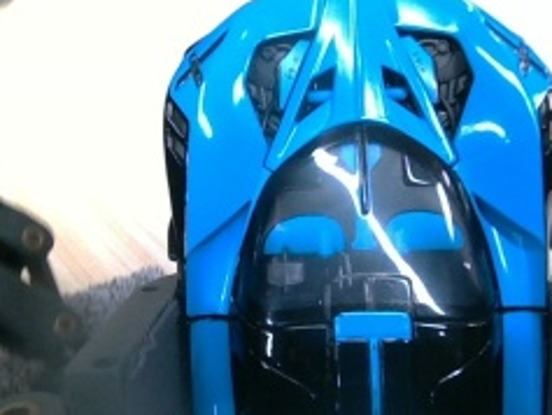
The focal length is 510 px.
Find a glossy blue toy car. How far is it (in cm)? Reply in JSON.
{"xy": [362, 108], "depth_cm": 7.5}
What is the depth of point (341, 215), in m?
0.074
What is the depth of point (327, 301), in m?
0.070
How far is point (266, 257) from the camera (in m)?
0.074
